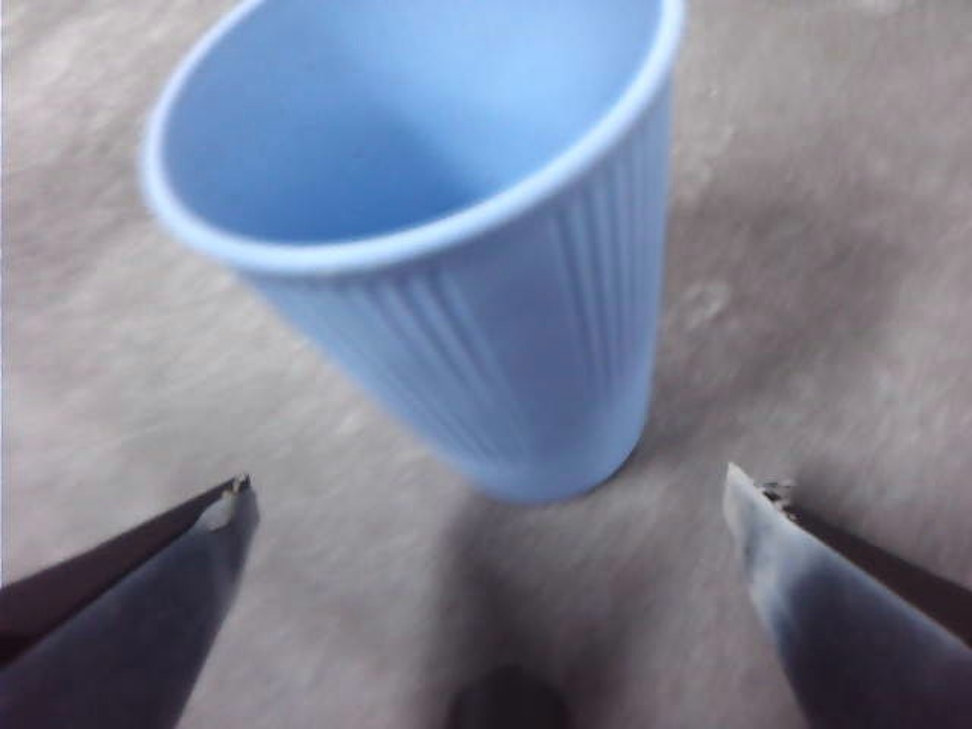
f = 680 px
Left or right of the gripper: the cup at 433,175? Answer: left
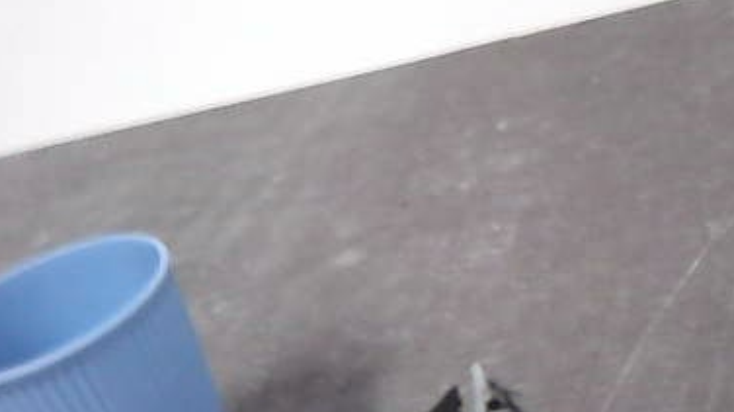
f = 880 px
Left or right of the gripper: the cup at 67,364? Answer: left
